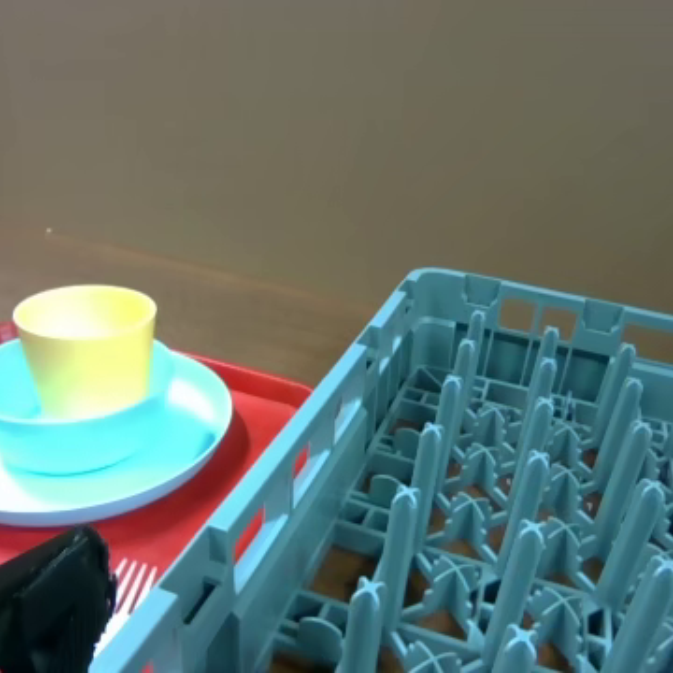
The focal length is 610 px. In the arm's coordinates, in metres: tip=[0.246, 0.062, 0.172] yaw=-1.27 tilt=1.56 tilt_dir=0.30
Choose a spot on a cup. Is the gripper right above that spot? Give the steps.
Cup: at (86, 346)
Spot straight below the gripper: below the picture
Offset right in the picture: about -0.162 m
Offset up in the picture: about 0.227 m
Picture right, in the arm's axes = (cos(yaw), sin(yaw)) = (cos(-1.27), sin(-1.27)) = (0.296, -0.955)
Picture up, in the arm's axes = (-sin(yaw), cos(yaw)) = (0.955, 0.296)
Move = offset right * picture right + offset up * picture up = -0.162 * (0.296, -0.955) + 0.227 * (0.955, 0.296) = (0.169, 0.222) m
Goal = tip + move = (0.246, 0.062) + (0.169, 0.222) = (0.415, 0.284) m
Length of the move = sqrt(0.169^2 + 0.222^2) = 0.279 m
Lined up (within 0.02 m)? 0.279 >= 0.02, so no
